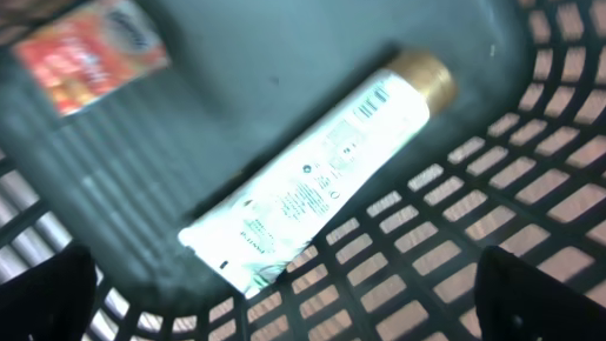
After giving the photo a quarter turn to the right, is the gripper above or below the barcode?
Answer: above
If I widen the canvas only on the side where the barcode lies relative to the gripper, do I extend the left or right edge?
Answer: right
